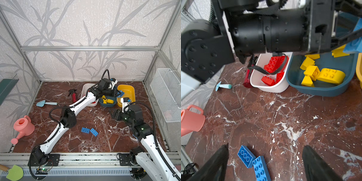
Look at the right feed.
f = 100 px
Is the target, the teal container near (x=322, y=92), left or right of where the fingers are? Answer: Right, that's it.
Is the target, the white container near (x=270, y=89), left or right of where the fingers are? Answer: Right, that's it.
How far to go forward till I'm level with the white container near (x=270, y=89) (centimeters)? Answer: About 26.7 cm.
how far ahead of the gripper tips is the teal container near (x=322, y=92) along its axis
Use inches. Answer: 6.5 in along the approach axis.
